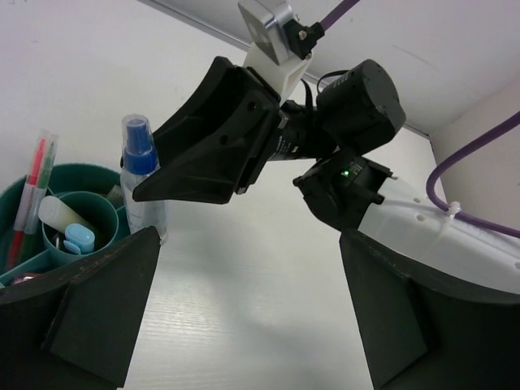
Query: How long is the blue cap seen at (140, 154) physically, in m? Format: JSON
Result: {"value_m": 0.04}
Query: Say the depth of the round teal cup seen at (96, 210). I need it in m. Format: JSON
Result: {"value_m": 0.32}
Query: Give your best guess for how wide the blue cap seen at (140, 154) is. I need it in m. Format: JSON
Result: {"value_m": 0.02}
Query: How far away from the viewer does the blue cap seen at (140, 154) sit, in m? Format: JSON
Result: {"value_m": 0.23}
